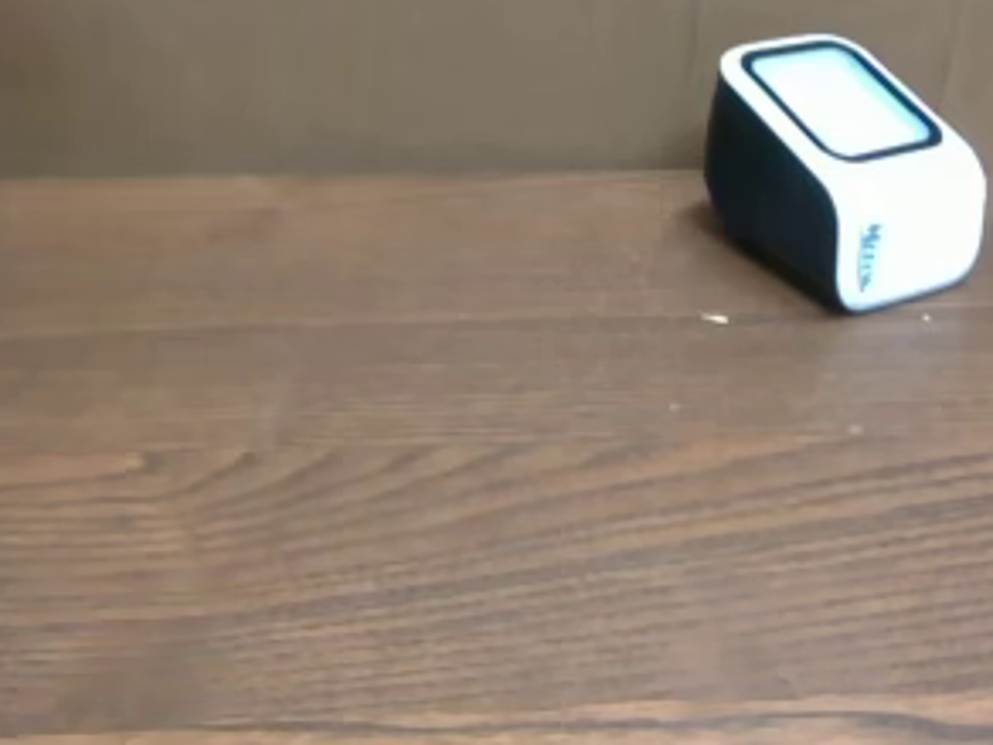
Operator: Which side of centre would the white barcode scanner at 848,185 appear on in a copy of this photo wrongly mirrored left-to-right twice, left or right?
Robot: right
Operator: To look directly at the white barcode scanner at 848,185, should a person sharing the camera's viewpoint turn left or right?
Robot: right
